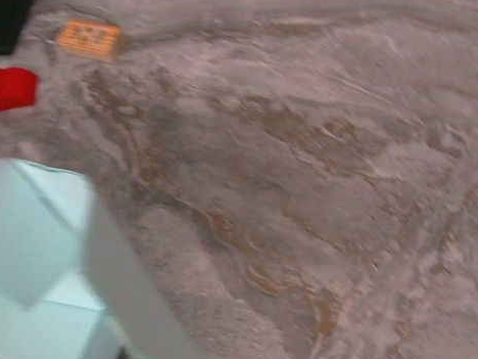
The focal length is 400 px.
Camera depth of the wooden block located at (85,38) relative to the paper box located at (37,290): farther.
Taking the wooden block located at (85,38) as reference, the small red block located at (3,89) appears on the left side in the photo.
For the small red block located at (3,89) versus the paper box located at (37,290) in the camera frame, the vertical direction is up.
